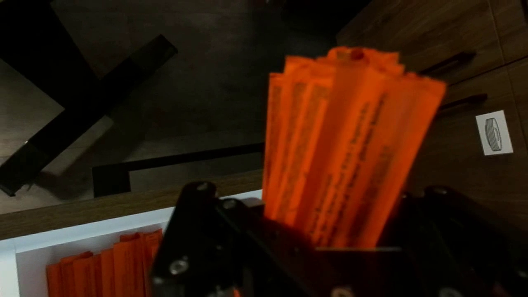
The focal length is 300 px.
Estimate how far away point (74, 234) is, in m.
0.249
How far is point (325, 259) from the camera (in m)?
0.084
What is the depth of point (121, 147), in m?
1.039
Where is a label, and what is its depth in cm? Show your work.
Location: (494, 133)
Edges: (489, 113), (498, 154)
Apparent size = sqrt((498 - 489)^2 + (154 - 113)^2) = 42 px
True size ≈ 9.8 cm
Depth = focal length * true size / apparent size = 300 * 9.8 / 42 = 70.0 cm
